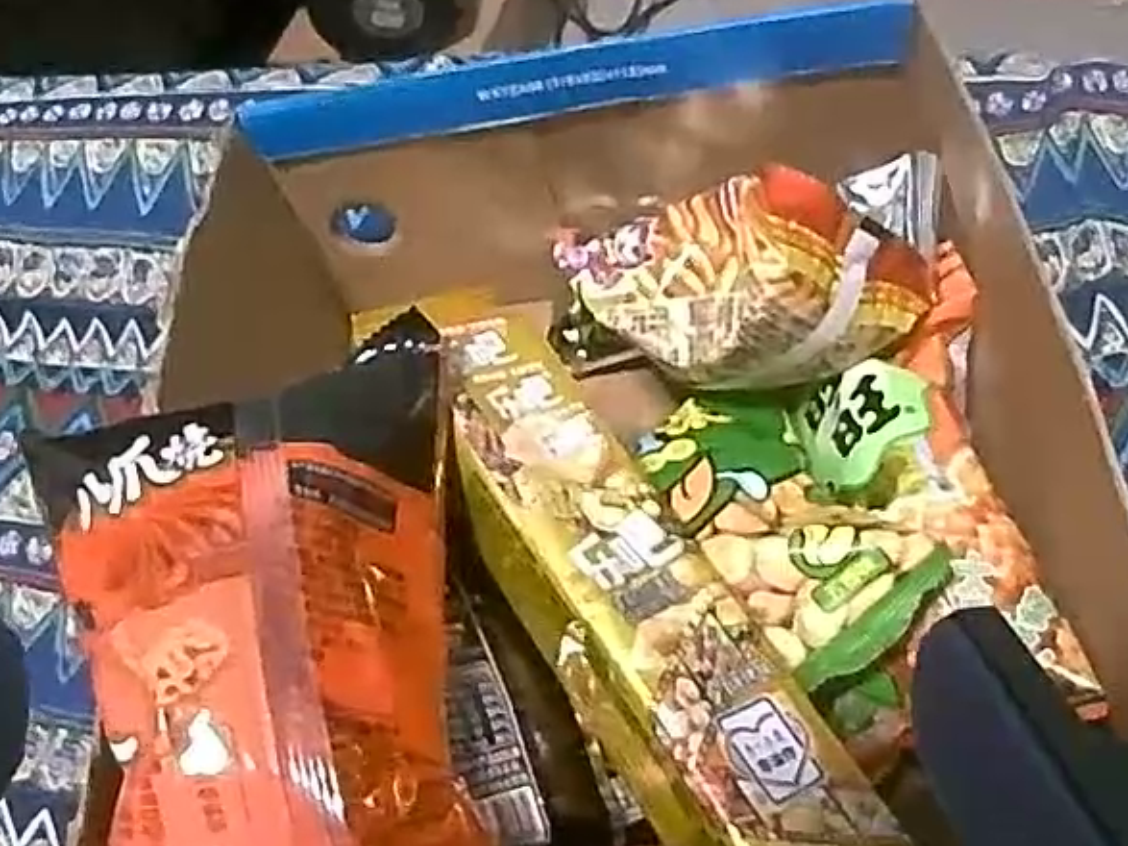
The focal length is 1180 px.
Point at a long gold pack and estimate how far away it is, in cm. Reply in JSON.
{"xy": [704, 704], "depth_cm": 22.7}
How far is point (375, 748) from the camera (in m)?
0.213
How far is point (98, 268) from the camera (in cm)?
48.3
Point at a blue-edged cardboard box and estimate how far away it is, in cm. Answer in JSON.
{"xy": [1069, 377], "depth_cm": 24.4}
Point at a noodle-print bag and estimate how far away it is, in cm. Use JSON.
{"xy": [742, 281], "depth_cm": 28.5}
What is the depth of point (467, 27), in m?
0.905
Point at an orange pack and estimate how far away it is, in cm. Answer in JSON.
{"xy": [262, 685], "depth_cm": 20.1}
